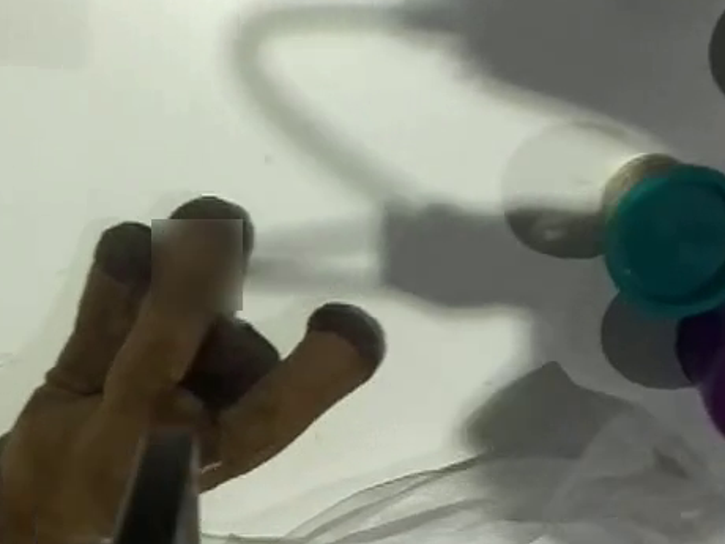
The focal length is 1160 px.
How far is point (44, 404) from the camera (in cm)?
44.7
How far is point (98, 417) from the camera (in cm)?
41.4
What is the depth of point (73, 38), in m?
0.438
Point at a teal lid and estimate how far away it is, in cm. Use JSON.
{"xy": [686, 227], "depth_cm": 38.5}
